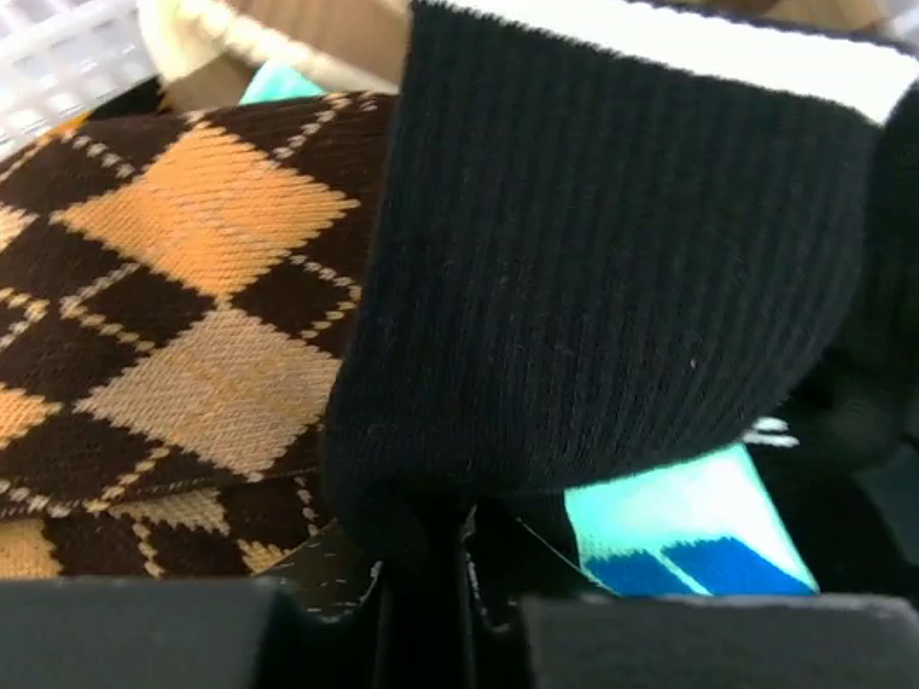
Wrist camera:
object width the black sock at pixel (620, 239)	6cm
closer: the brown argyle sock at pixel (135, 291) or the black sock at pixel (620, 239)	the black sock
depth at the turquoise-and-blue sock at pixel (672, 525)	11cm
